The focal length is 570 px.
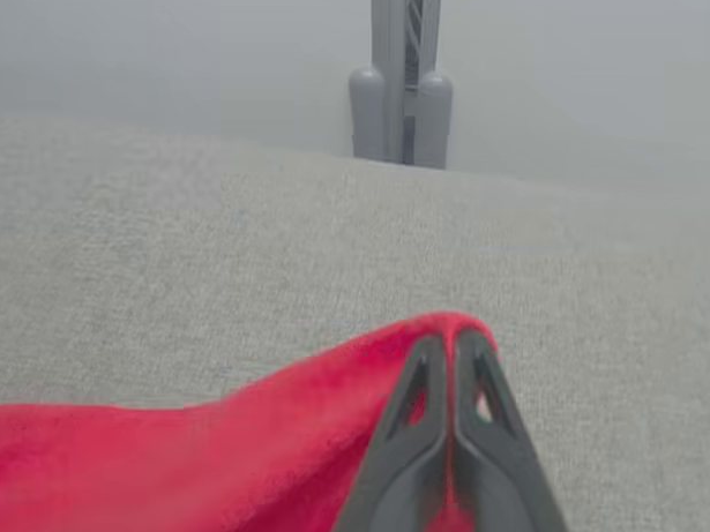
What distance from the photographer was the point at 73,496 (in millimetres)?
191

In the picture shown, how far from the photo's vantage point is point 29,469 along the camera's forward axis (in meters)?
0.199

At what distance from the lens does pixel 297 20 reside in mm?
597

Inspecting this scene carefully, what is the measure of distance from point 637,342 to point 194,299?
0.200 meters

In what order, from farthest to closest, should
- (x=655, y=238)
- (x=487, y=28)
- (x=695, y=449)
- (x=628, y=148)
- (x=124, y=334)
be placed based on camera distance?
(x=628, y=148) > (x=487, y=28) > (x=655, y=238) > (x=124, y=334) > (x=695, y=449)

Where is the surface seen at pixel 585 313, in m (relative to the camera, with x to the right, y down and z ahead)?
(0.109, 0.023, 0.258)

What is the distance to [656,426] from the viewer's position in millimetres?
219

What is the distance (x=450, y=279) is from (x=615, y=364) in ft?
0.276

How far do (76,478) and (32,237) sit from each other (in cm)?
14.1

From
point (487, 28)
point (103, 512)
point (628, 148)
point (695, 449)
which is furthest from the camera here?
point (628, 148)

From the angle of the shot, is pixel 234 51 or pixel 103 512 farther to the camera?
pixel 234 51

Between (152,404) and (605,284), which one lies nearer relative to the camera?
(152,404)

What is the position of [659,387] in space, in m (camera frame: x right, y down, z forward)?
(0.131, 0.053, 0.230)

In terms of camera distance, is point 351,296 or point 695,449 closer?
point 695,449

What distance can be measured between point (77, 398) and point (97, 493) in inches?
2.07

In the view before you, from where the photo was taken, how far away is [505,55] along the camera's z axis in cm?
59.2

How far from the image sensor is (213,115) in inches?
28.06

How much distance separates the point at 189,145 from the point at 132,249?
0.096 metres

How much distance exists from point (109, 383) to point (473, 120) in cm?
53.8

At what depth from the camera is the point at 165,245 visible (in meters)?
0.287

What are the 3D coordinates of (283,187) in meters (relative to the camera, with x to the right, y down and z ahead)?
(-0.038, -0.042, 0.322)

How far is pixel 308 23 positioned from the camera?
0.597 metres

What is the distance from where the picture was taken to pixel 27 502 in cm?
19.0
